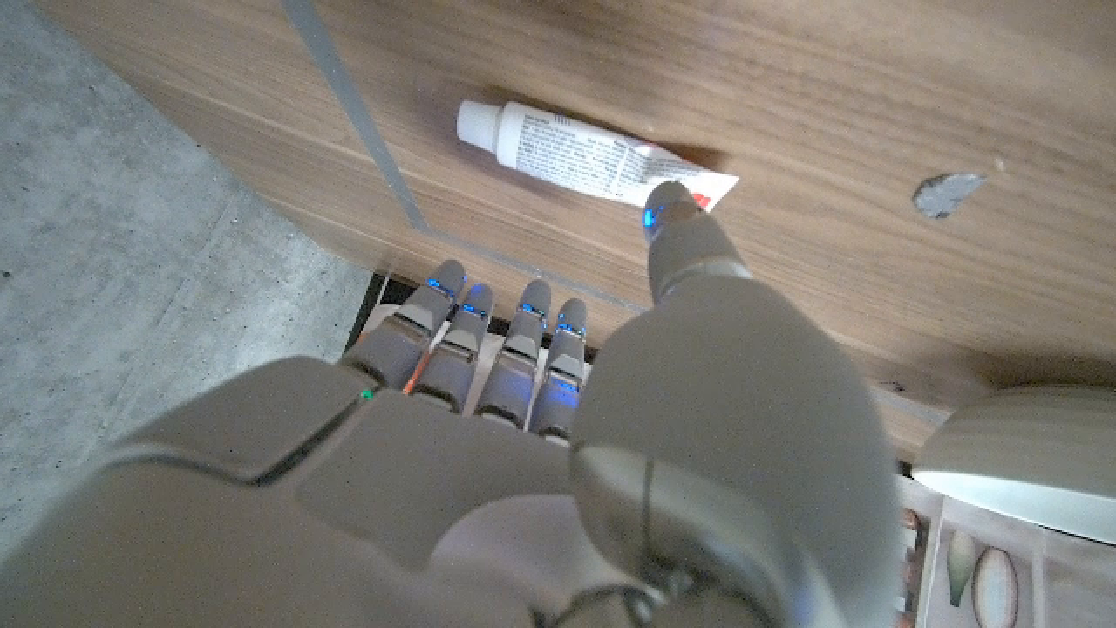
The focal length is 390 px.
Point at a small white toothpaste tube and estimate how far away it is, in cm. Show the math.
Pixel: (583, 156)
Endpoints: (457, 119), (718, 200)
Size in pixels = sqrt((718 - 457)**2 + (200 - 119)**2) = 273 px
Real size ~ 11.8 cm
Depth = focal length * real size / size in pixels = 390 * 11.8 / 273 = 16.9 cm
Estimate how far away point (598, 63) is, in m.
0.141
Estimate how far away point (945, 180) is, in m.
0.133
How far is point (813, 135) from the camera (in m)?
0.137
